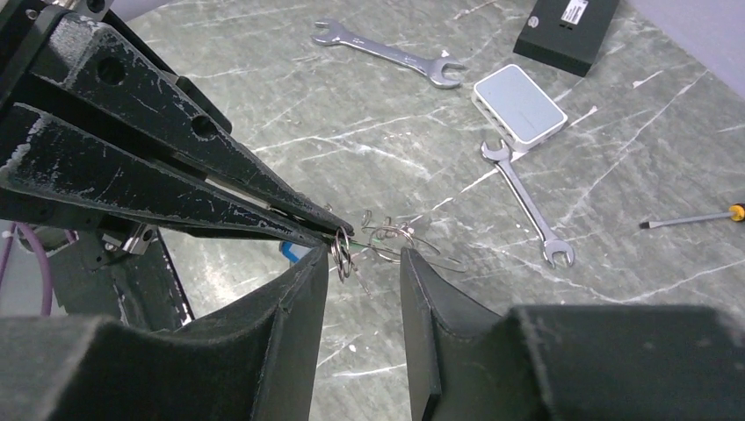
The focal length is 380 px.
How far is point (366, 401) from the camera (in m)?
0.378
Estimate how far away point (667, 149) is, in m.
0.457
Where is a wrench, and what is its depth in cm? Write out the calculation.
Pixel: (430, 67)
Edges: (323, 34), (443, 71)
Apparent size = sqrt((443 - 323)^2 + (71 - 34)^2) = 126 px
Physical size: about 18.1 cm
Depth = focal length * physical size / apparent size = 380 * 18.1 / 126 = 54.6 cm
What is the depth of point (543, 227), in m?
0.430
